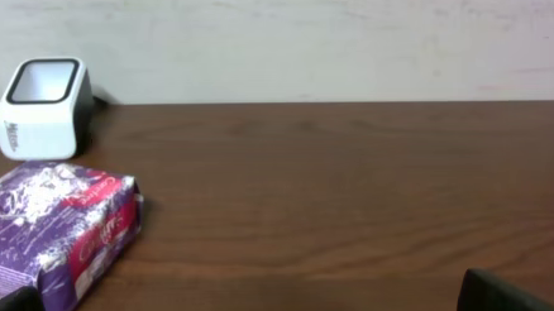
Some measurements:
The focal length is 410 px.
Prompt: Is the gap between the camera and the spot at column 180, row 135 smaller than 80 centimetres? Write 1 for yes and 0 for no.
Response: 1

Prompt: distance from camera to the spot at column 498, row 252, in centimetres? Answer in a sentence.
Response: The estimated depth of the spot at column 498, row 252 from the camera is 35.3 centimetres.

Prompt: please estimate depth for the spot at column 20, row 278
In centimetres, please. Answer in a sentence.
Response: The distance from the camera to the spot at column 20, row 278 is 24.1 centimetres.

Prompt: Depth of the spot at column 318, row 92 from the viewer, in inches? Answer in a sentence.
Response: The depth of the spot at column 318, row 92 is 23.9 inches.

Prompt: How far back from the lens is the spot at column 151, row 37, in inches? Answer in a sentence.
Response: The spot at column 151, row 37 has a depth from the camera of 21.5 inches.

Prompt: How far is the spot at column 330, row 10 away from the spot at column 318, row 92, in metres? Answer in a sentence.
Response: The distance from the spot at column 330, row 10 to the spot at column 318, row 92 is 0.114 metres.

